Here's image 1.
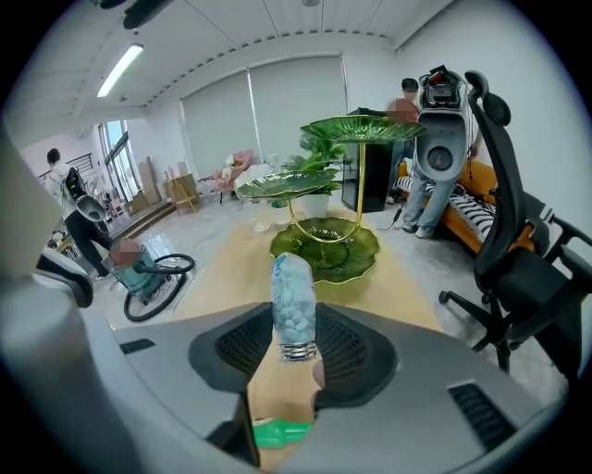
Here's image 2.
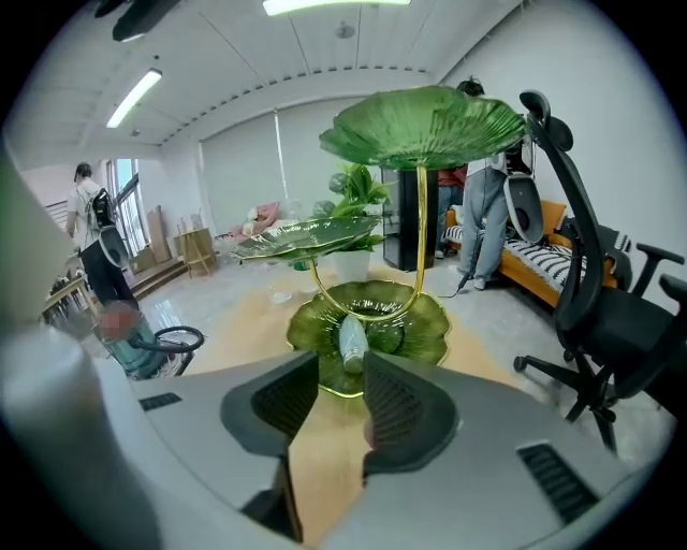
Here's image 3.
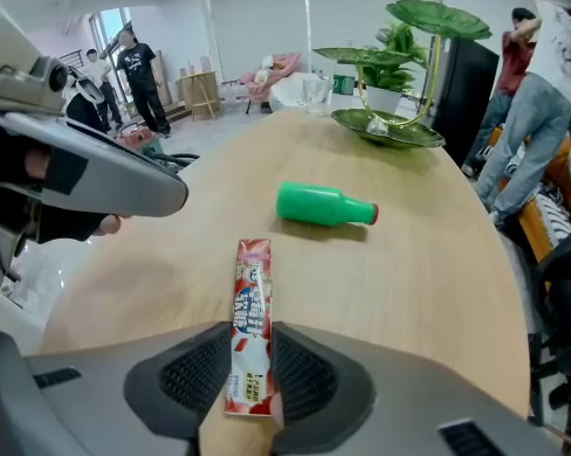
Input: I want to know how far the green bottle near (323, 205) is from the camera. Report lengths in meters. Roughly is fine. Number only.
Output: 0.16
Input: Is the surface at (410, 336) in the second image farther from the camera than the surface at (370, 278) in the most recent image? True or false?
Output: true
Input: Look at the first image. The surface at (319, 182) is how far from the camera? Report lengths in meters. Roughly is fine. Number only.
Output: 0.25
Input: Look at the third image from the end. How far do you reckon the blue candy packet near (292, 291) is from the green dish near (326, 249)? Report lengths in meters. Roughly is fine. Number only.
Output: 0.23
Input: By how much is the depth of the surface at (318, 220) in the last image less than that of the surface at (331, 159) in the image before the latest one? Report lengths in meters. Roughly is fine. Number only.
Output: 2.24
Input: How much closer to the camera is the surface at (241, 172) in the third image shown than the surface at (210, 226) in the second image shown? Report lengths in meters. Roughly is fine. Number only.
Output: 2.54
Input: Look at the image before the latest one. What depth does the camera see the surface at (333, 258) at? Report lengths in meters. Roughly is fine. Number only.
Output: 0.41
